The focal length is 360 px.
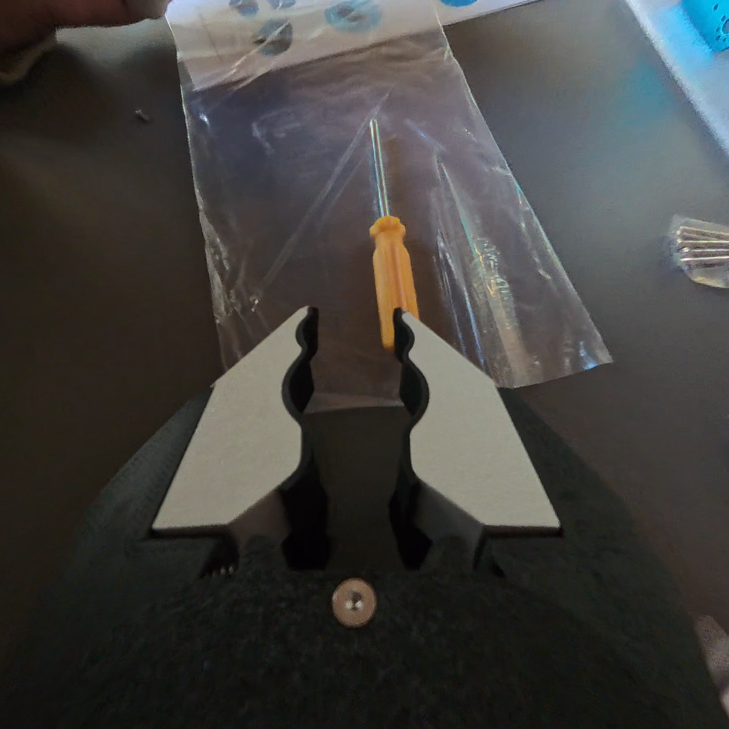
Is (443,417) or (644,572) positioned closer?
(644,572)

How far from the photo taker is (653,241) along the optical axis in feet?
0.62

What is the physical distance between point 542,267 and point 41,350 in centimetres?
24.3

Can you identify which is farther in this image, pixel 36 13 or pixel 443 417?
pixel 36 13

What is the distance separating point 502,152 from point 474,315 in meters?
0.11

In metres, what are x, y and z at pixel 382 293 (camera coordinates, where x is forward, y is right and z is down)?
(0.162, 0.008, -0.032)

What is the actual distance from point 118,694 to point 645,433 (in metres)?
0.19

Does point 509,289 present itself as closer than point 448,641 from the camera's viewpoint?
No

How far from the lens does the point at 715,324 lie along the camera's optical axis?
0.574 ft

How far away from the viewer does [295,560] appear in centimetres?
14.0

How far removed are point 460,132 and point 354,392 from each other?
0.564 ft

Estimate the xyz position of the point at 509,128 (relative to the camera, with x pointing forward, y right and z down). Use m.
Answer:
(0.215, 0.087, -0.144)

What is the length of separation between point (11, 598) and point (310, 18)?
0.36 m

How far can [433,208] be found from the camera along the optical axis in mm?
195

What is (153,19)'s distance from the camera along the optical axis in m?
0.22

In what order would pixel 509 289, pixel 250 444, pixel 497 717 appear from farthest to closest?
pixel 509 289 > pixel 250 444 > pixel 497 717

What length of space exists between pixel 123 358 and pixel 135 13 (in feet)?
0.72

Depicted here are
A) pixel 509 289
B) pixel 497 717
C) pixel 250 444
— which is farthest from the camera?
pixel 509 289

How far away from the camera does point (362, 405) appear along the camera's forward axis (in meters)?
0.16

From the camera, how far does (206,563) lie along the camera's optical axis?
2.32 inches

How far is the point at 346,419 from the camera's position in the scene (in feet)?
0.52

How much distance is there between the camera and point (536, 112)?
0.723ft

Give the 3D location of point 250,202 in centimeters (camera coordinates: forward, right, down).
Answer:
(19.4, -6.2, -8.9)
